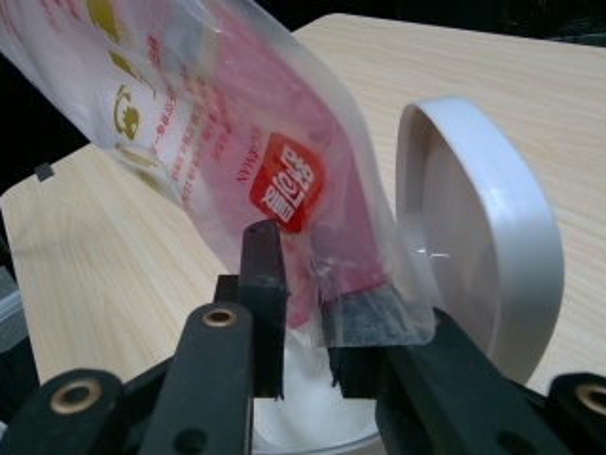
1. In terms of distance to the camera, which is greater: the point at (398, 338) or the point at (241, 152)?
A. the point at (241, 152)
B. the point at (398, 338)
A. the point at (241, 152)
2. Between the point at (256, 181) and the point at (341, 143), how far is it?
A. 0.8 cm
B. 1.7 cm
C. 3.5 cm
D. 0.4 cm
C. 3.5 cm
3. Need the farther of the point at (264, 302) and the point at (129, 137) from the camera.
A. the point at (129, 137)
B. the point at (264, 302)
A. the point at (129, 137)
